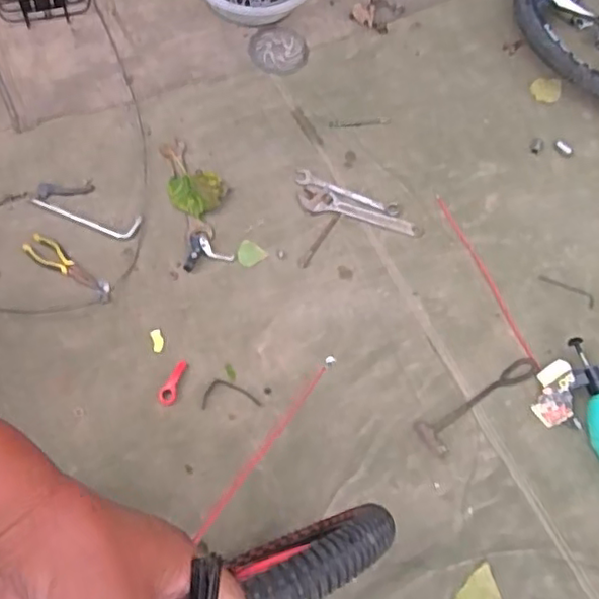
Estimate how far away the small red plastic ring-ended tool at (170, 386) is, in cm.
125.0
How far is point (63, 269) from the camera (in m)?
1.306
